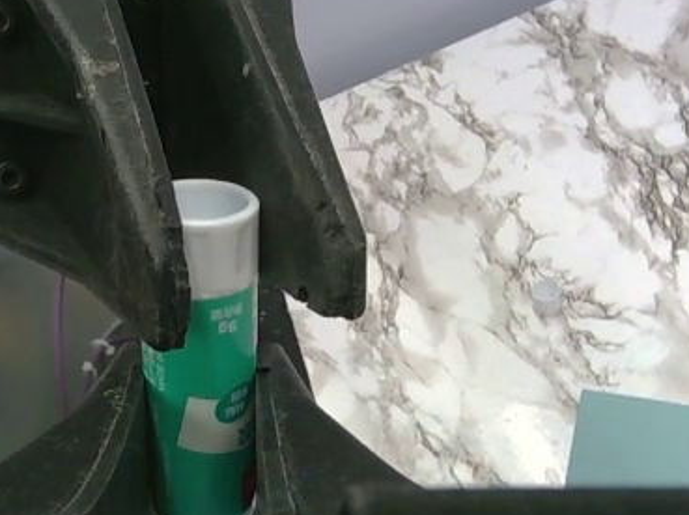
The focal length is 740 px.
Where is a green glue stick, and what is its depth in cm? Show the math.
Location: (198, 383)
Edges: (146, 381), (252, 383)
Apparent size = sqrt((252 - 146)^2 + (383 - 381)^2) = 106 px
Actual size ≈ 1.7 cm
Distance from the camera = focal length * actual size / apparent size = 740 * 1.7 / 106 = 11.9 cm
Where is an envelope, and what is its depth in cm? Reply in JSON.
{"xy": [633, 443], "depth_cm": 45.9}
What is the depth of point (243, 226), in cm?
10.8
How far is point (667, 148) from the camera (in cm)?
60.0
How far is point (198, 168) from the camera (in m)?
0.141
